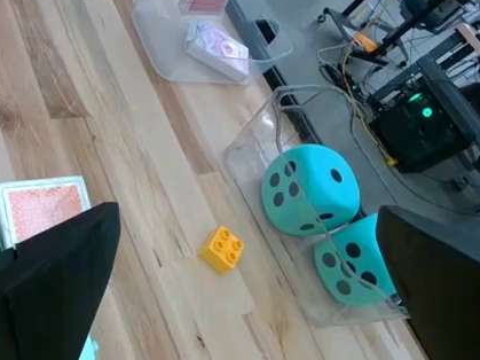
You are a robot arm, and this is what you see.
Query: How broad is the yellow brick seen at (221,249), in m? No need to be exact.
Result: 0.04
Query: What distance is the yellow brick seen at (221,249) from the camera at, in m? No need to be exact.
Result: 0.35
